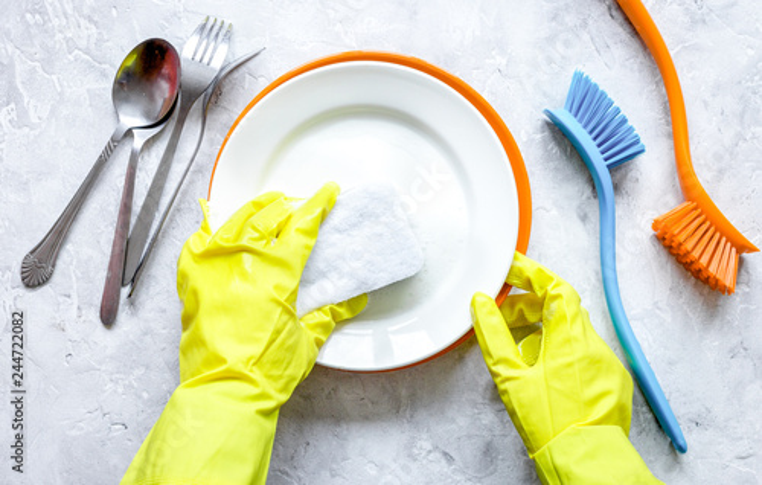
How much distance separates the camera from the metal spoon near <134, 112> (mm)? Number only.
597
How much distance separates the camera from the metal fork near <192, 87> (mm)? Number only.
589
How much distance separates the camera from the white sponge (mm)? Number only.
544
